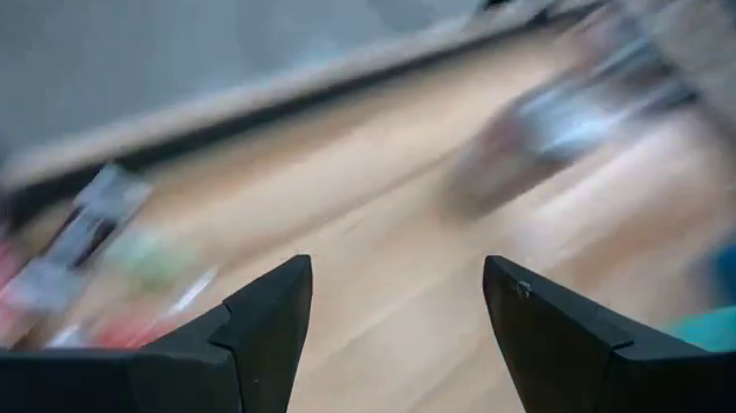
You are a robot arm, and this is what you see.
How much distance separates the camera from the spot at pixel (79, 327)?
24.0 centimeters

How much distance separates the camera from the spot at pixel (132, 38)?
118.5 centimeters

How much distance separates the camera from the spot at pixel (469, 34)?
44.8 centimeters

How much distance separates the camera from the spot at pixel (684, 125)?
53.9 centimeters

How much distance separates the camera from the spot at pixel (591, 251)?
39.9 centimeters

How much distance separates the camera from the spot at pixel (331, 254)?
31.2 centimeters

